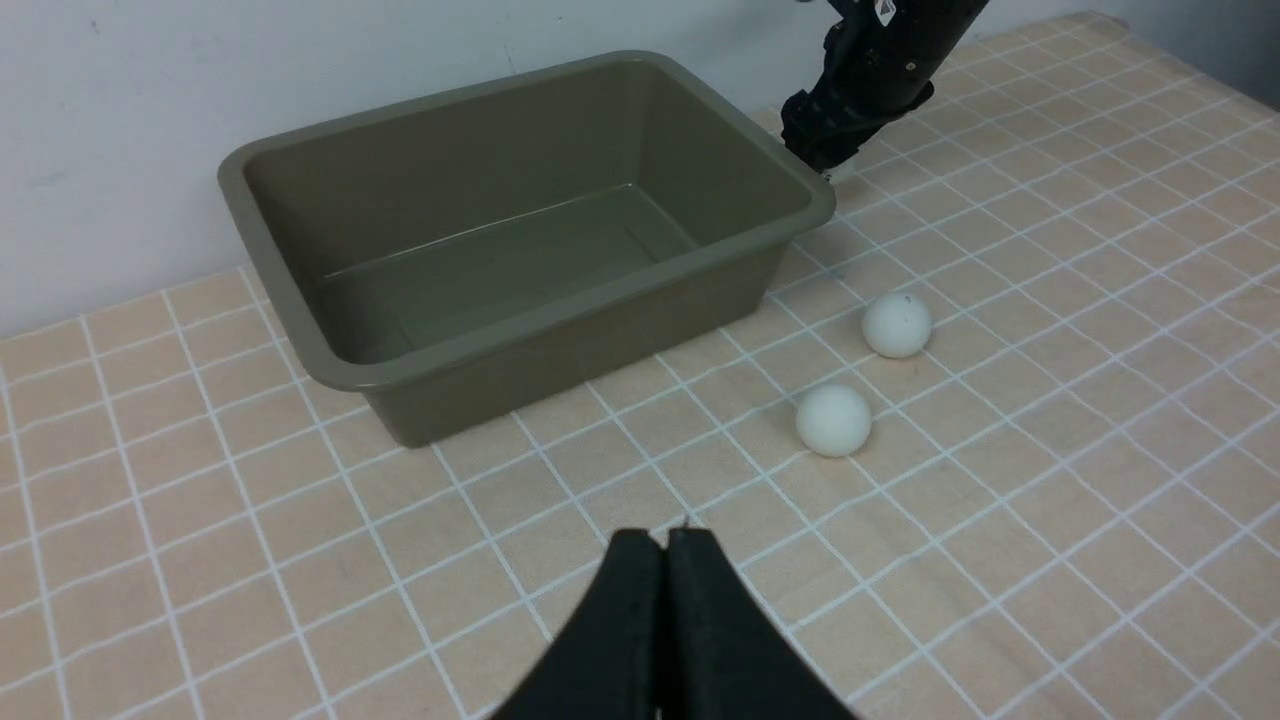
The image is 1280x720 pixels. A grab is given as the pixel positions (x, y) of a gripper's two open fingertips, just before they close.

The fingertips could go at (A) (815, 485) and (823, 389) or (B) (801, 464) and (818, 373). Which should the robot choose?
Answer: A

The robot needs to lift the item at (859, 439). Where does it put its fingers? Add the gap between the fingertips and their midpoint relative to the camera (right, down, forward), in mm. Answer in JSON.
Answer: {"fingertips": [[775, 422], [882, 451]], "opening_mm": 61, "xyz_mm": [103, 36, 507]}

